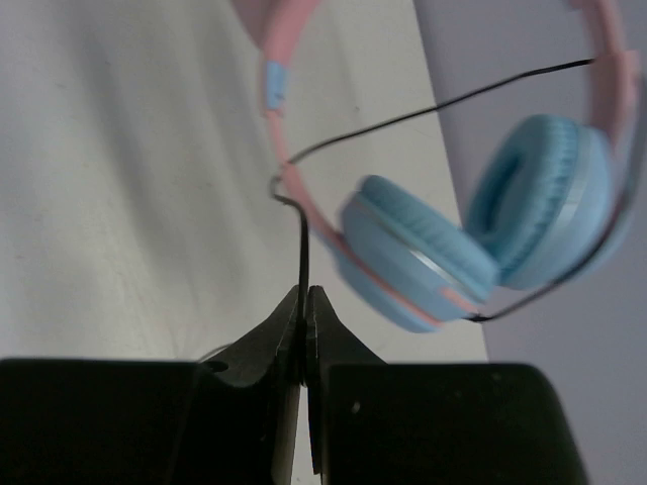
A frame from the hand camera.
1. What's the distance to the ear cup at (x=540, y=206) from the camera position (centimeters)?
18.5 cm.
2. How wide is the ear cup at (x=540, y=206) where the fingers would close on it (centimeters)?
7.1 cm.
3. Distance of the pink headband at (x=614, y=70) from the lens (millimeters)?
199 mm.
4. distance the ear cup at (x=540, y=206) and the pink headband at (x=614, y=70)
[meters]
0.086 m.
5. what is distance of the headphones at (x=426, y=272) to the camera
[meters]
0.187 m.
